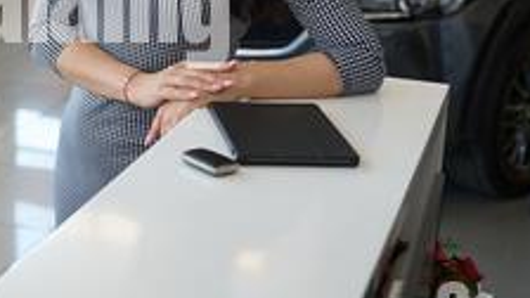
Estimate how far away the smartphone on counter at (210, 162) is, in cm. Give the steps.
Opposite edges: (183, 152), (236, 172)
Actual span ≈ 7.3 cm
Span in pixels = √((236 − 183)² + (172 − 152)²) = 57 px
Focal length ≈ 1210 px
Depth = focal length × actual span ÷ span in pixels = 1210 × 7.3 ÷ 57 = 155.0 cm
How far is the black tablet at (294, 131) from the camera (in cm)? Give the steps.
Opposite edges: (210, 105), (359, 161)
Actual span ≈ 22.1 cm
Span in pixels = √((359 − 210)² + (161 − 105)²) = 159 px
Depth = focal length × actual span ÷ span in pixels = 1210 × 22.1 ÷ 159 = 168.2 cm
